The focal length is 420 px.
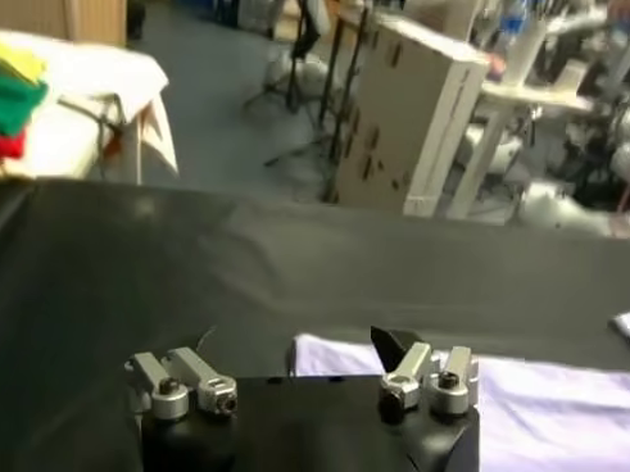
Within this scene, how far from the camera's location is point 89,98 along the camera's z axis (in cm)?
64.5

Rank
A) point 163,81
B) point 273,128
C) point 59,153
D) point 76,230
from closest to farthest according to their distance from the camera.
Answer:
point 76,230, point 59,153, point 163,81, point 273,128

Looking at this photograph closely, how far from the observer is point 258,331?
33.2cm

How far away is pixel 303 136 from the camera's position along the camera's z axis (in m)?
2.884

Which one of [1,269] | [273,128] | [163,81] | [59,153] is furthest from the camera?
[273,128]

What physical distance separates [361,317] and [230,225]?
16.8cm

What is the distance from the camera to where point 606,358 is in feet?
1.303

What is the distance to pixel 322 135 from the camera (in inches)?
116.41

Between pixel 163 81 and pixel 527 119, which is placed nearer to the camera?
pixel 163 81

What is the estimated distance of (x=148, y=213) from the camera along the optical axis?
42.5cm

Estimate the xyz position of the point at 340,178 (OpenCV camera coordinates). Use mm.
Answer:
(115, -265, 1979)

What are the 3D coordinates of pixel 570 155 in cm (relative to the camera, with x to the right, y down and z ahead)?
(180.0, -56.7, 312.9)

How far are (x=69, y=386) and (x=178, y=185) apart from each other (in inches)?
73.82

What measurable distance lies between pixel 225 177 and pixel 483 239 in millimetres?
1838

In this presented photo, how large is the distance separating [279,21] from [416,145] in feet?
15.743

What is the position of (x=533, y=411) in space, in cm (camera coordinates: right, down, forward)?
(16.1, 13.0, 32.5)

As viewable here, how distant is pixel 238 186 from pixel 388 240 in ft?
5.781

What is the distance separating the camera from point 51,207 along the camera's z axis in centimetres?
40.2

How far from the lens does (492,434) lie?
0.300m

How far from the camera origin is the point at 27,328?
0.935ft

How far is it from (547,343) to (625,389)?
2.45 inches

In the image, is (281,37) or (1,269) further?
(281,37)

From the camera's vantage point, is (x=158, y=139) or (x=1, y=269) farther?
(x=158, y=139)
